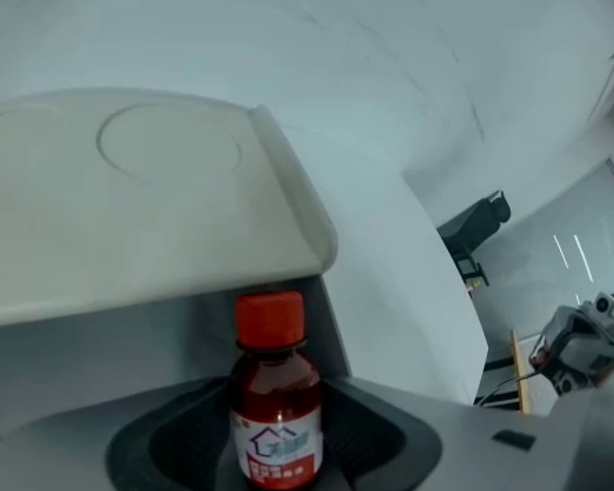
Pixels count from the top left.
**Question:** What's the distance to the small bottle @ [275, 403] from the camera position? Answer in inches. A rough figure will do. Leave out the unit.
**Answer:** 3

**Question:** What's the distance to the white box @ [94, 223] from the camera position? Answer in inches. A rough figure will do. Leave out the unit.
**Answer:** 2

**Question:** What's the distance to the point at [463, 231] from the camera position? Answer in inches. A rough figure will do. Leave out the unit.
**Answer:** 63

**Question:** What's the distance to the point at [161, 357] from the camera position? Answer in inches. A rough figure will do. Leave out the unit.
**Answer:** 3

**Question:** What's the distance to the point at [345, 299] from the camera position? Answer in inches. A rough figure will do. Leave out the unit.
**Answer:** 8

